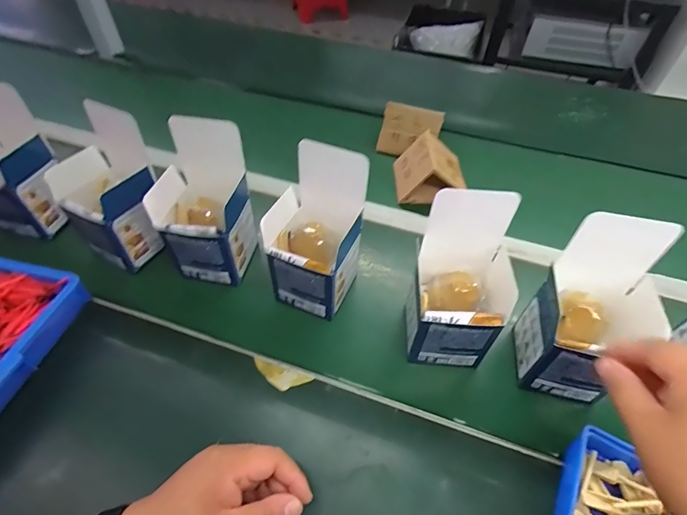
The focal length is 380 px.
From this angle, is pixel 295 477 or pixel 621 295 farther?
pixel 621 295

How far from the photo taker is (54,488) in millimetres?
362

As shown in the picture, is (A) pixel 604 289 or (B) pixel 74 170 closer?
(A) pixel 604 289

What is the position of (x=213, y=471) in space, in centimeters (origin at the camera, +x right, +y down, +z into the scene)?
(-9.8, 16.2, 28.7)

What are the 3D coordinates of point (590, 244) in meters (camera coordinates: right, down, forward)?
(0.235, -0.013, 0.363)

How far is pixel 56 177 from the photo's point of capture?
0.460 metres

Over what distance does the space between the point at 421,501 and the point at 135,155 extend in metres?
0.492

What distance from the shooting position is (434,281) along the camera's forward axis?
414 mm

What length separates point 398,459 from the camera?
0.359m

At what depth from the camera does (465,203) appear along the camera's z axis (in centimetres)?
36.3

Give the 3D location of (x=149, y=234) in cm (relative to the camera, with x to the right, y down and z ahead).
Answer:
(-24.9, -3.0, 48.9)

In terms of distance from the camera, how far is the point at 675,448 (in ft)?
0.713

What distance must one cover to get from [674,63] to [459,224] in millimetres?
1937

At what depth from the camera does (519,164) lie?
72.6 centimetres

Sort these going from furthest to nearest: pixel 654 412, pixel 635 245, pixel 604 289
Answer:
pixel 604 289 > pixel 635 245 > pixel 654 412

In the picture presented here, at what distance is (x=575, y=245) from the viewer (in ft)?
1.204

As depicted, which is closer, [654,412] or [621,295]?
[654,412]

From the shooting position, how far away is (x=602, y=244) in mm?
359

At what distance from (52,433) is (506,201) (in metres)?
0.501

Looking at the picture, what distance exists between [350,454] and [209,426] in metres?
0.157

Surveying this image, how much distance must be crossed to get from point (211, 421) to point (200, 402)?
2.5 cm

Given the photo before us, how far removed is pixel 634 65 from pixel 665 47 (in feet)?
0.373

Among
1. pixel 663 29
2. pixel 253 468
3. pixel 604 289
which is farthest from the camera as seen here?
pixel 663 29
